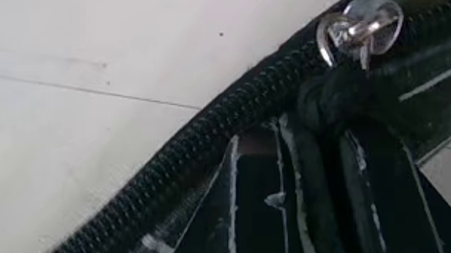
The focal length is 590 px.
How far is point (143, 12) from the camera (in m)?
0.36
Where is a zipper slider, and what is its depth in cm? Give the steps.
Pixel: (365, 31)
Endpoints: (316, 34), (398, 34)
Apparent span = 398 - 316 = 82 px
Real span: about 1.2 cm
Distance = focal length * real span / apparent span = 590 * 1.2 / 82 = 8.6 cm
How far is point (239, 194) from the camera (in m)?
0.07
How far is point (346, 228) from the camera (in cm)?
6.8
